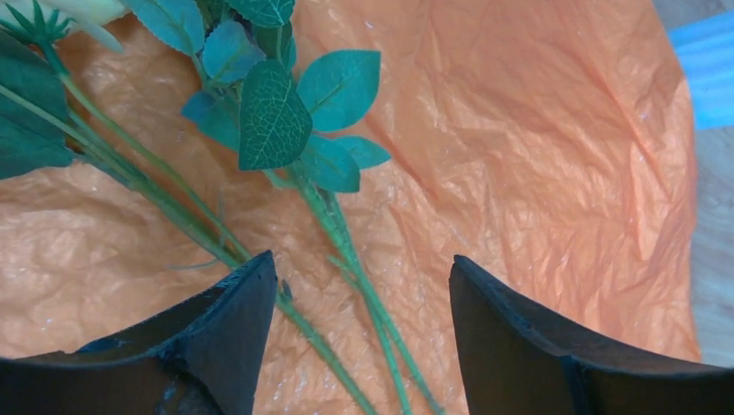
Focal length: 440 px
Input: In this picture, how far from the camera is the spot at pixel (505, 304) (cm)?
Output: 9.9 cm
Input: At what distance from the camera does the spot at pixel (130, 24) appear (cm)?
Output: 18.2 cm
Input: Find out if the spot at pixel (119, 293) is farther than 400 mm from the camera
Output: no
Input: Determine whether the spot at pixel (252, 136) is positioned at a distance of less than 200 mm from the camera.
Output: yes
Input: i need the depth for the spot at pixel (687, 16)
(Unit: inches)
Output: 16.4 in
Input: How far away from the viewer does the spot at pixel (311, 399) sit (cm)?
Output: 22.8 cm
